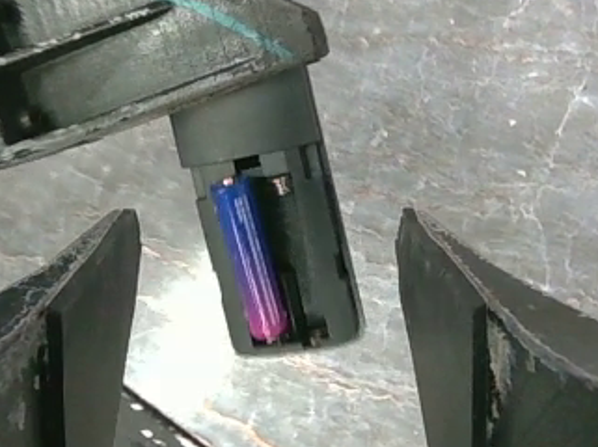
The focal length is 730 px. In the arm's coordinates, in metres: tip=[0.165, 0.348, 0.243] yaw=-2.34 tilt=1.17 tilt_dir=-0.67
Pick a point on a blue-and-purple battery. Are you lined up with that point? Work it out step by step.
Blue-and-purple battery: at (239, 218)
Going straight down, the gripper lands at: (304, 254)
Offset right in the image ~ -0.016 m
Offset up in the image ~ 0.009 m
Image right, in the arm's axes = (cos(yaw), sin(yaw)) = (cos(-2.34), sin(-2.34)) = (-0.696, -0.718)
Image up, in the arm's axes = (-sin(yaw), cos(yaw)) = (0.718, -0.696)
Move = offset right * image right + offset up * image up = -0.016 * (-0.696, -0.718) + 0.009 * (0.718, -0.696) = (0.018, 0.005) m
Goal = tip + move = (0.165, 0.348) + (0.018, 0.005) = (0.183, 0.353) m
Length of the move = sqrt(0.018**2 + 0.005**2) = 0.019 m
Lined up (within 0.02 m)? 0.019 < 0.02, so yes
